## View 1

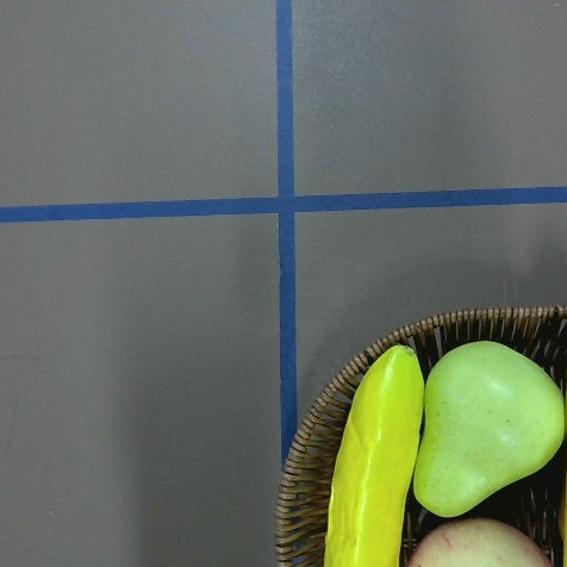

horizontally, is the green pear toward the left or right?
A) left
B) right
B

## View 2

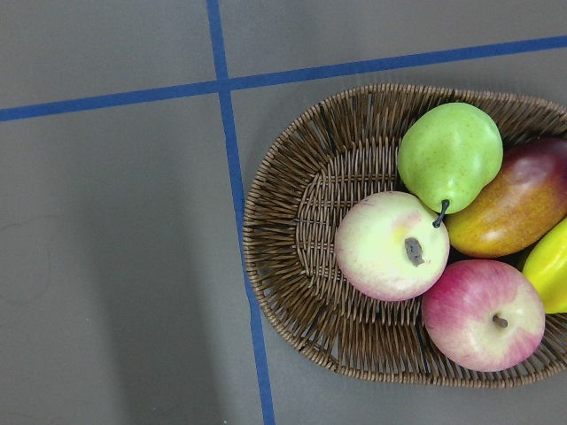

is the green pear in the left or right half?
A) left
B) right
B

